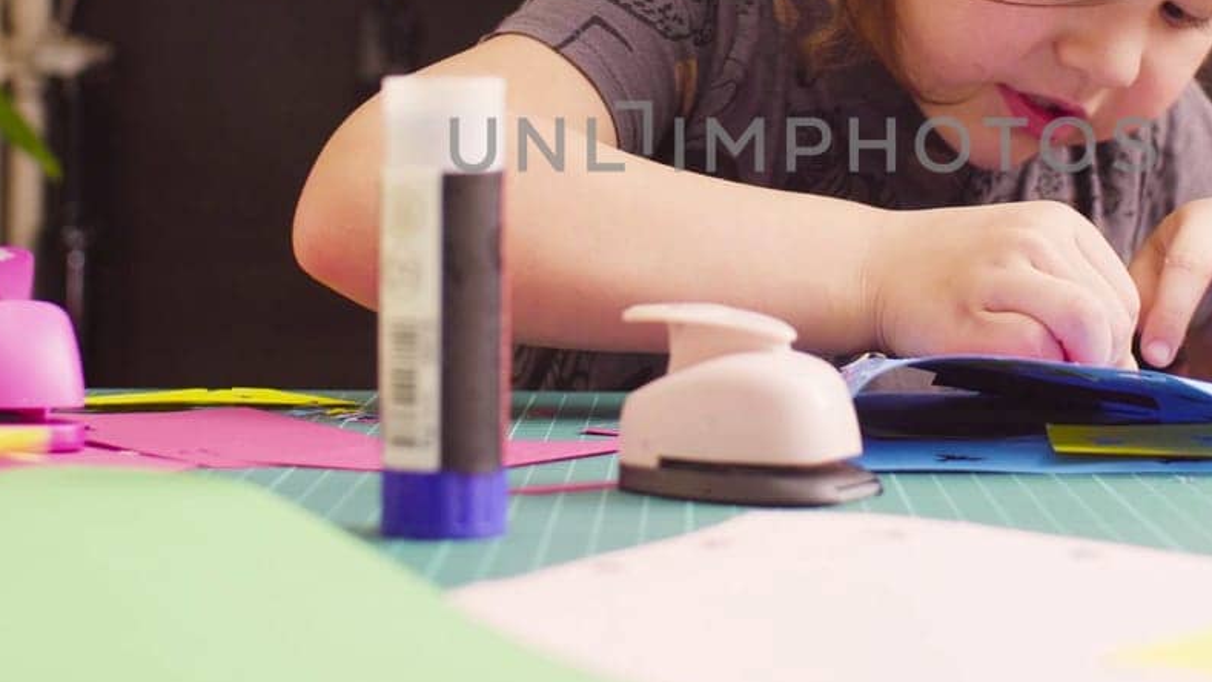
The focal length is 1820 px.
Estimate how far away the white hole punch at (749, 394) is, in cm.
61.4
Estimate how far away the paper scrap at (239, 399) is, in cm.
89.6
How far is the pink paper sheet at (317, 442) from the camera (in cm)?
73.2
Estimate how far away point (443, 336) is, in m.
0.52
